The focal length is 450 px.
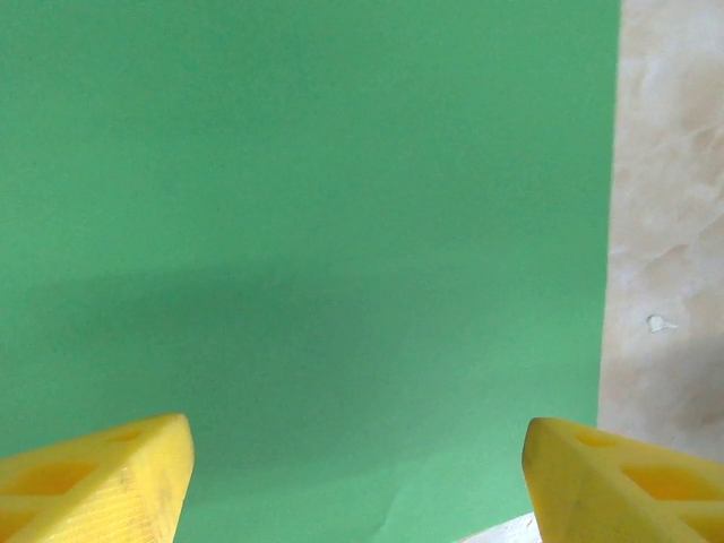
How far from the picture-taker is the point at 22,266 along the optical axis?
0.341ft

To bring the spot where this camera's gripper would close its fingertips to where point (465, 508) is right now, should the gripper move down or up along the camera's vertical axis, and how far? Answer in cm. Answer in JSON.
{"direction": "down", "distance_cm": 5.4}

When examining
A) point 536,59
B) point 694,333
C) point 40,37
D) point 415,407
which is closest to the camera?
point 40,37

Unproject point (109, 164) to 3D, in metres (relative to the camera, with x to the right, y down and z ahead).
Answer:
(-0.057, -0.026, 0.103)

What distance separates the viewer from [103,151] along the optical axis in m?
0.102

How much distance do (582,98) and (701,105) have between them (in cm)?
4.8

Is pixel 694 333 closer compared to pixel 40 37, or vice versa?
pixel 40 37

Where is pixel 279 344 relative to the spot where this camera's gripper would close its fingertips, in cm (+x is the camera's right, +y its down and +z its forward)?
(-2.2, -1.4, 3.4)

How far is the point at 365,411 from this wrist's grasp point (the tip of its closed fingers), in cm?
4.9

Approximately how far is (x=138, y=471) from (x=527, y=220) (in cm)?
12.2

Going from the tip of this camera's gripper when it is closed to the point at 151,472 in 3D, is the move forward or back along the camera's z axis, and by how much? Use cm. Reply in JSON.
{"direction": "back", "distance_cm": 1.7}

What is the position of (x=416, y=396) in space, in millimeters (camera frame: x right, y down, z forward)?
(20, 40, 146)

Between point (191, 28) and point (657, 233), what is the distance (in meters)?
0.160

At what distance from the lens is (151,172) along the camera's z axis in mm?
106

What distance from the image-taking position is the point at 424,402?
0.148 m

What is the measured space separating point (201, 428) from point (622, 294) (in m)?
0.149

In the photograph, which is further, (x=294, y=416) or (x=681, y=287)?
(x=681, y=287)

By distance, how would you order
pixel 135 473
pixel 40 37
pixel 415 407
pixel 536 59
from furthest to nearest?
pixel 415 407, pixel 536 59, pixel 40 37, pixel 135 473

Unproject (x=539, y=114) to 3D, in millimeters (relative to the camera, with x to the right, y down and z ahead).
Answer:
(54, -47, 130)

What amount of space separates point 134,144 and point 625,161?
14.5 cm

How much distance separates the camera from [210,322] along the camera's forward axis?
0.395 feet

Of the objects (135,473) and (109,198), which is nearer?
(135,473)

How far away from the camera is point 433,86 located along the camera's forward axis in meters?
0.119

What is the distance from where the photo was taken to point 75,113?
9.8 centimetres

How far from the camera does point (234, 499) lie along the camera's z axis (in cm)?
13.8

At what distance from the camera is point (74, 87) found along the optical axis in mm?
97

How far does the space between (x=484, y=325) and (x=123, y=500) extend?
112mm
